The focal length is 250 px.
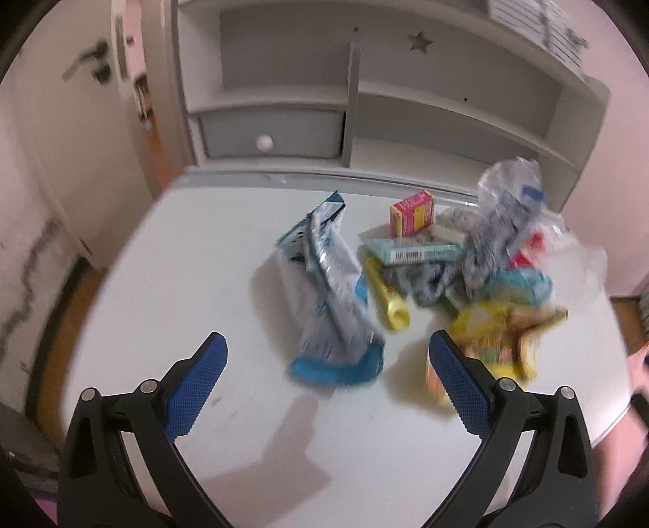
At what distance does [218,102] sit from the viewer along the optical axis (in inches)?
12.01

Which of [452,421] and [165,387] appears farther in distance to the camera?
[452,421]

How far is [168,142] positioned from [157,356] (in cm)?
56.8

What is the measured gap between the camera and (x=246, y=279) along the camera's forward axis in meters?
0.226

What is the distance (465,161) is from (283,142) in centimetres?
37.1

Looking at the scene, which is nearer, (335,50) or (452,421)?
(452,421)

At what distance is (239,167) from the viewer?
35.2cm

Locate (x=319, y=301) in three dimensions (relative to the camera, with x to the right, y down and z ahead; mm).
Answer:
(-4, 25, 168)

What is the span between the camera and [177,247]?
0.247 metres

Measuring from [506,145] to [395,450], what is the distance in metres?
0.609

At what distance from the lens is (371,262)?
23.4cm

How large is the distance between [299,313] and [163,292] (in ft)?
0.485

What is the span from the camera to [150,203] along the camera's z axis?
20.89 inches

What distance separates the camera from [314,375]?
16.2cm

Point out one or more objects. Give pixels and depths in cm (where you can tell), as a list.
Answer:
- white desk (170, 284): 21.6 cm
- yellow tube (387, 300): 20.6 cm
- mint carton (413, 253): 20.8 cm
- knob drawer (269, 135): 34.2 cm
- door (73, 101)

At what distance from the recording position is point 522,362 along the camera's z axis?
6.31 inches

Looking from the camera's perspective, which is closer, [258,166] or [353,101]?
[353,101]

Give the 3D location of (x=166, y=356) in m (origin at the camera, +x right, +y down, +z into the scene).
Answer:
(-0.134, 0.078, 0.169)
